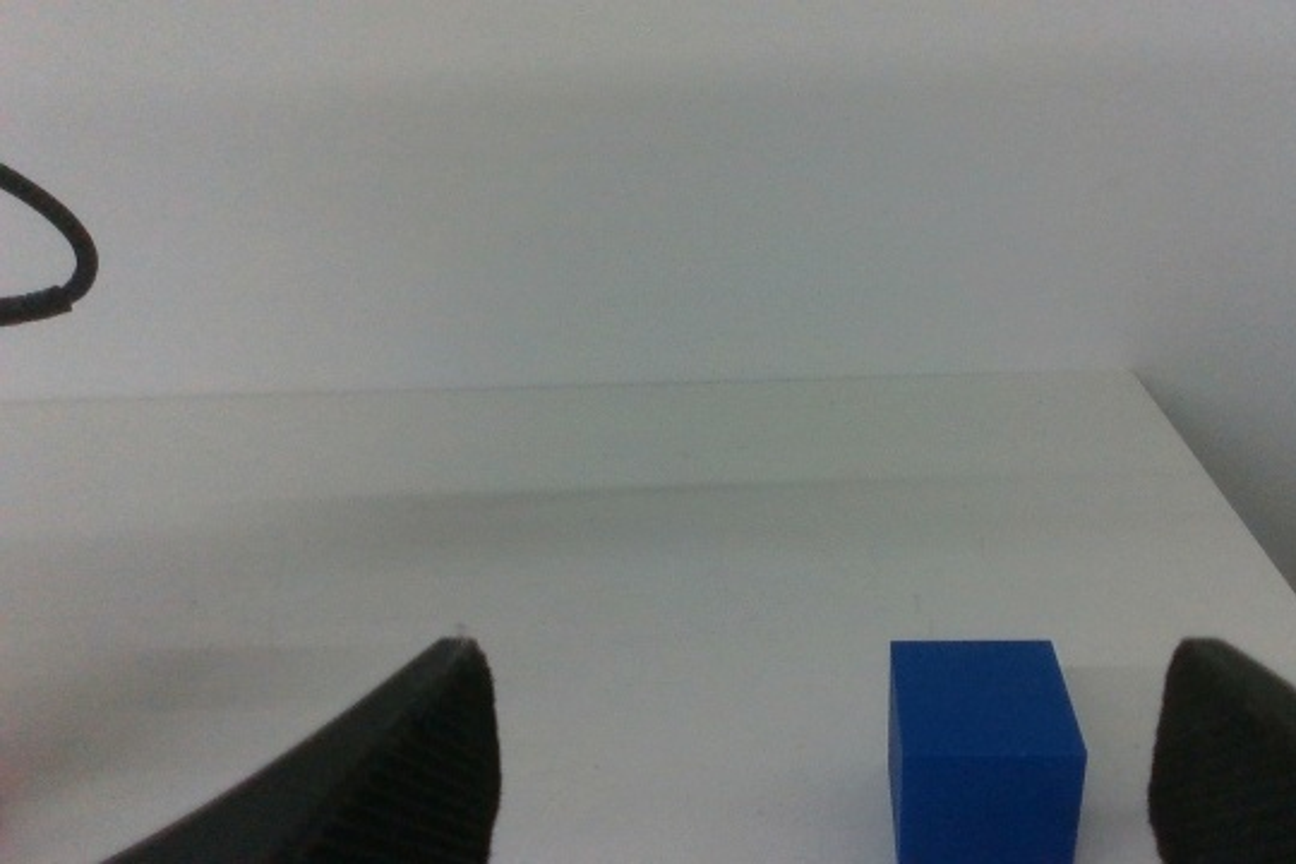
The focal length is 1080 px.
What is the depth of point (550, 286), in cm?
62.4
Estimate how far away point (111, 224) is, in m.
0.609
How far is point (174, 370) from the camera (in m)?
0.650
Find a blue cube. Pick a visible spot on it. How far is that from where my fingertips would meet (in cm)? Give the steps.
Where the fingertips would meet: pixel (819, 730), depth ≈ 11.9 cm
Blue cube: pixel (985, 747), depth ≈ 29.5 cm
Forward = object depth - fingertip depth = 29.5 - 11.9 = 17.6 cm
Right of the fingertips ≈ 5.6 cm
Down from the fingertips ≈ 5.2 cm
Distance = sqrt(forward^2 + right^2 + down^2) = sqrt(17.6^2 + 5.6^2 + 5.2^2) = 19.2 cm
